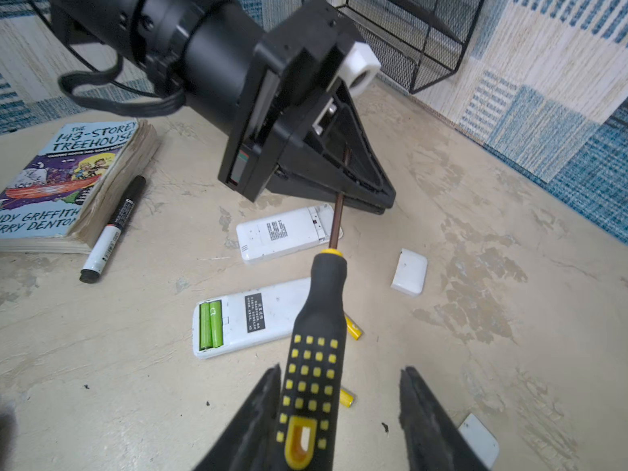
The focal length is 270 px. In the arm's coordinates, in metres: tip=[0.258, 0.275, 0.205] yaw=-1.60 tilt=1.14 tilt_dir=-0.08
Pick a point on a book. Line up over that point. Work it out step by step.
Book: at (50, 212)
Spot straight below the gripper: (334, 394)
Gap right in the image ≈ -0.308 m
Gap up in the image ≈ 0.191 m
Image right, in the arm's axes = (cos(yaw), sin(yaw)) = (cos(-1.60), sin(-1.60)) = (-0.029, -1.000)
Image up, in the arm's axes = (-sin(yaw), cos(yaw)) = (1.000, -0.029)
Move = gap right * image right + gap up * image up = -0.308 * (-0.029, -1.000) + 0.191 * (1.000, -0.029) = (0.200, 0.302) m
Target = tip + move = (0.258, 0.275) + (0.200, 0.302) = (0.458, 0.577) m
Distance to move = sqrt(0.200^2 + 0.302^2) = 0.362 m
Lined up already (within 0.02 m)? 0.362 >= 0.02, so no
